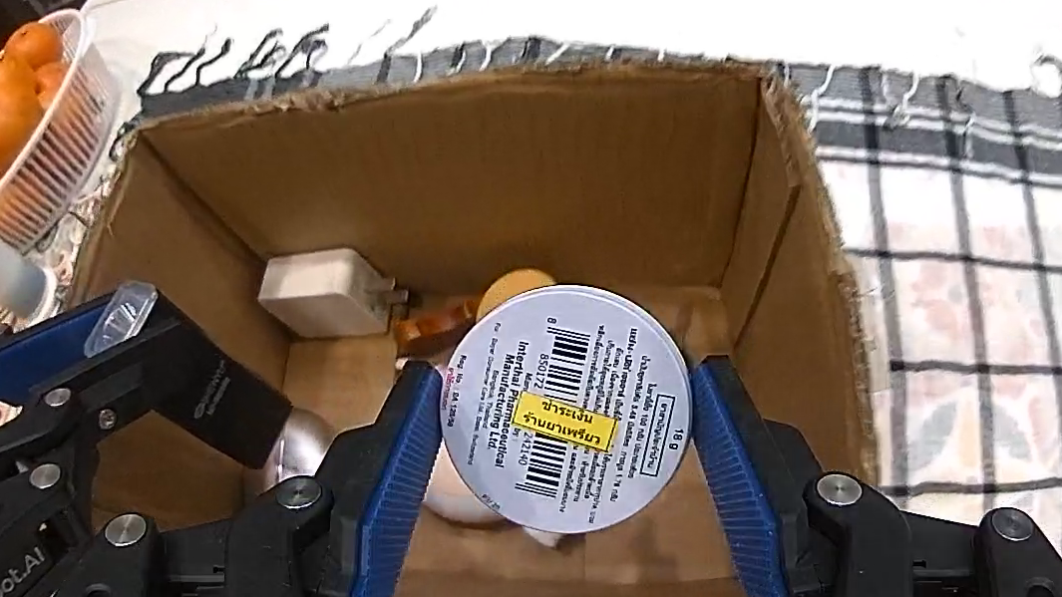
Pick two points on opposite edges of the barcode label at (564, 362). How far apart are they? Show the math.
Real size ≈ 1.3 cm
Opposite edges: (558, 397), (571, 329)
Size in the image = √((571 − 558)² + (397 − 329)²) = 69 px
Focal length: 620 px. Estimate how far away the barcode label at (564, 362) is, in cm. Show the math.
Depth = focal length × real size ÷ size in the image = 620 × 1.3 ÷ 69 = 11.7 cm
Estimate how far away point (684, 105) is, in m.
0.180
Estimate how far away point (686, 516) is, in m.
0.233
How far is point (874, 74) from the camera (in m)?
0.348
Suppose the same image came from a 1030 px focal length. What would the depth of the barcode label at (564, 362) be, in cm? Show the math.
Depth = focal length × real size ÷ size in the image = 1030 × 1.3 ÷ 69 = 19.4 cm
